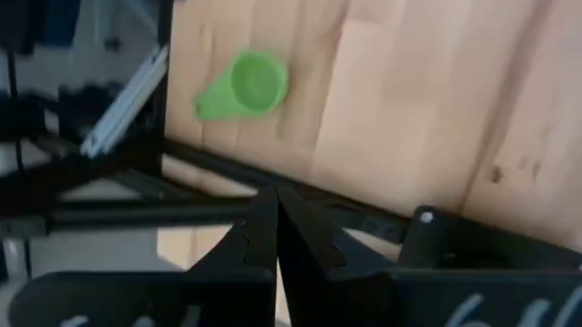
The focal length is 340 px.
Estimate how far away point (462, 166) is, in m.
0.290
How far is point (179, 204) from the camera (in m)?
0.286
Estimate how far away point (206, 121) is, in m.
0.406
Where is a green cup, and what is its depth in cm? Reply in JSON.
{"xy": [245, 93], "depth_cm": 34.1}
